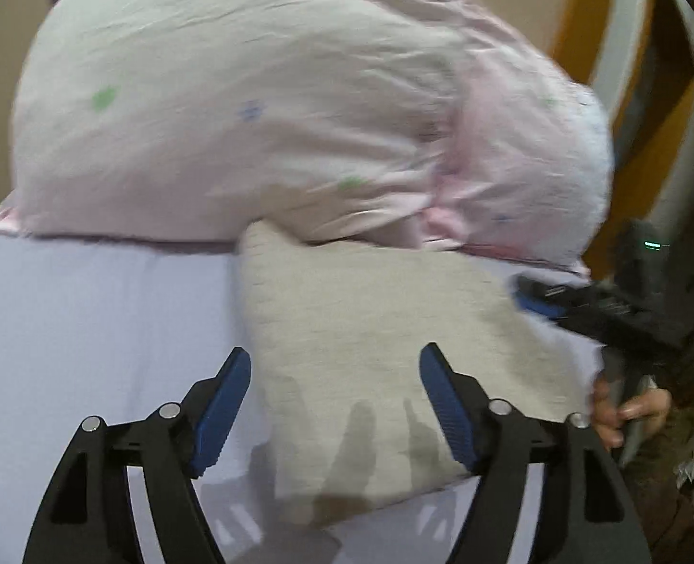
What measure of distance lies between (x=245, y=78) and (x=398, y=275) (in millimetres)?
213

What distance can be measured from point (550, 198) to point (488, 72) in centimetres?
20.3

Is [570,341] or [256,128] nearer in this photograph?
[256,128]

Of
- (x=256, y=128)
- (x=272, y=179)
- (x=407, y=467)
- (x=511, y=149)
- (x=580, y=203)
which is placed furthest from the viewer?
(x=580, y=203)

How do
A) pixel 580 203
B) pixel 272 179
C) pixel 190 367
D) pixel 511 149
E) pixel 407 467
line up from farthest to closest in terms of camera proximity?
pixel 580 203
pixel 511 149
pixel 272 179
pixel 190 367
pixel 407 467

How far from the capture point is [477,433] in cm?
6.9

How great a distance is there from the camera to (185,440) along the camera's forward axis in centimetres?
6.3

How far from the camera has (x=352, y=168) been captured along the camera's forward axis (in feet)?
0.882

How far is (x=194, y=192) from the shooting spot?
22.2cm

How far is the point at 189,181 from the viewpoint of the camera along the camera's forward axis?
0.699 feet

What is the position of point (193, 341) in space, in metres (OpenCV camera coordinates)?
(-0.110, 0.044, 0.191)

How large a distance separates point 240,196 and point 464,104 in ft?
1.011

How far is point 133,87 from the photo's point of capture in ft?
0.500

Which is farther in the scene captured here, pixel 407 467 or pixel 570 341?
pixel 570 341

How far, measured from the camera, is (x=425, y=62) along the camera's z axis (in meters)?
0.237

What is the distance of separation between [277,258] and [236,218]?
5.8 cm

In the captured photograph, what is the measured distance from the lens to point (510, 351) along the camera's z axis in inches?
8.59

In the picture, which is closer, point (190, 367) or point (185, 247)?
point (190, 367)

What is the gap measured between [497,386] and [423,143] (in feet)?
0.847

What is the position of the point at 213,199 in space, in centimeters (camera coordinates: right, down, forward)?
(-11.6, -7.2, 23.3)

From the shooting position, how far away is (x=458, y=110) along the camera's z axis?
12.69 inches

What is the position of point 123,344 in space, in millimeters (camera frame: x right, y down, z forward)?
(-161, 47, 167)

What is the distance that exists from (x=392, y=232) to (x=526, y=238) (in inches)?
9.88
